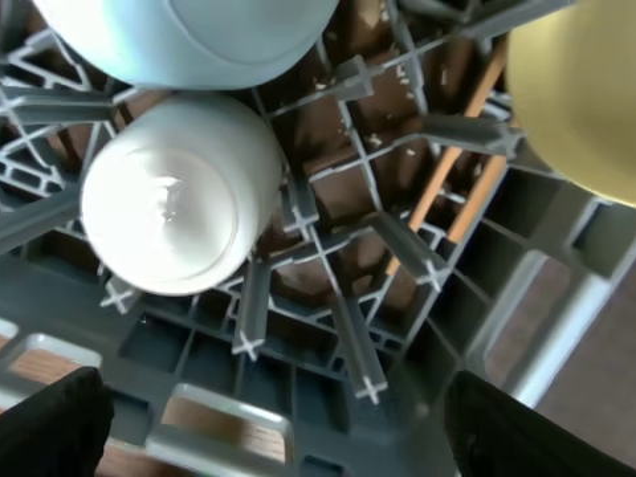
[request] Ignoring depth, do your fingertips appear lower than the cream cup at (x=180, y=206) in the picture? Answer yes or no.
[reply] Yes
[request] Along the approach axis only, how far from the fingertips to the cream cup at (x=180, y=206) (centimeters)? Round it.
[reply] 5
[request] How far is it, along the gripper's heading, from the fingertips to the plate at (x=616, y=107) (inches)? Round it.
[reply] 4
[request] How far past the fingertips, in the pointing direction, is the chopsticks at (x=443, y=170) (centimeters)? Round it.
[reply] 14
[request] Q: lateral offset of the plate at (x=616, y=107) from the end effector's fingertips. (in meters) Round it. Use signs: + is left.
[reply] -0.13
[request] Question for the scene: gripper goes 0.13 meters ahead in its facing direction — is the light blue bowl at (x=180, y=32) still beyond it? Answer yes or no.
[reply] No
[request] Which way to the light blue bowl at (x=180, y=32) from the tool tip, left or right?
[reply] left
